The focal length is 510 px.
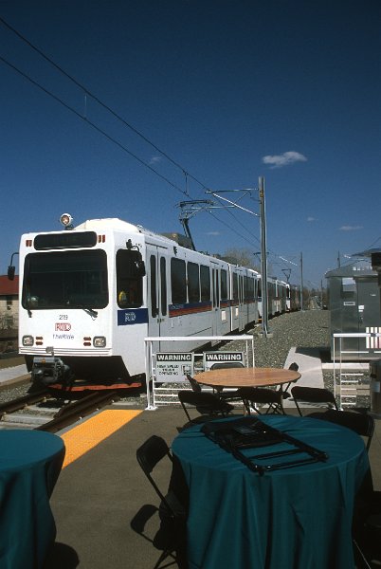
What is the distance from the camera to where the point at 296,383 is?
33.5 ft

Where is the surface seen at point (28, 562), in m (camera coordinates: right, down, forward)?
(-0.88, 1.51, 2.76)

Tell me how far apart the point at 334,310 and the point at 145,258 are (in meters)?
5.92

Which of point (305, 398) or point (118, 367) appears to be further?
point (118, 367)

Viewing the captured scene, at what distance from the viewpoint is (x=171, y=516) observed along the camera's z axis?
3088mm

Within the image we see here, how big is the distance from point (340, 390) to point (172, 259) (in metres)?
5.70

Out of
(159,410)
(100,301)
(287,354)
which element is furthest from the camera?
(287,354)

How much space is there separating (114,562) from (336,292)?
11.0m

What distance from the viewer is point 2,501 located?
104 inches

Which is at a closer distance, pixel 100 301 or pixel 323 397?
pixel 323 397

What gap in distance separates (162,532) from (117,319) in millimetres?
5492

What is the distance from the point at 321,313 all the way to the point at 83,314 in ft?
130

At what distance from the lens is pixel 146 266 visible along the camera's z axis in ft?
32.3

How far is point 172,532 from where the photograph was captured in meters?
3.16

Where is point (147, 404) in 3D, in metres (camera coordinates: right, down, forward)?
(-0.67, 1.85, 7.89)

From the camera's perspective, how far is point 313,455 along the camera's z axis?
9.19 ft

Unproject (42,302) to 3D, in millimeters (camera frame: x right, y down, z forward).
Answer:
(-2729, 340, 9391)

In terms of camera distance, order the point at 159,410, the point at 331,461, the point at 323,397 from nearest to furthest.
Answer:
the point at 331,461
the point at 323,397
the point at 159,410

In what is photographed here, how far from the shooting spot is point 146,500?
14.2ft

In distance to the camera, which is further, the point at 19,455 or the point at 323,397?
the point at 323,397

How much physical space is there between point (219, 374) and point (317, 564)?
11.9ft

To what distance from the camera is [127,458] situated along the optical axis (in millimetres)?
5414

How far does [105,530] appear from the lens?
3.82 meters
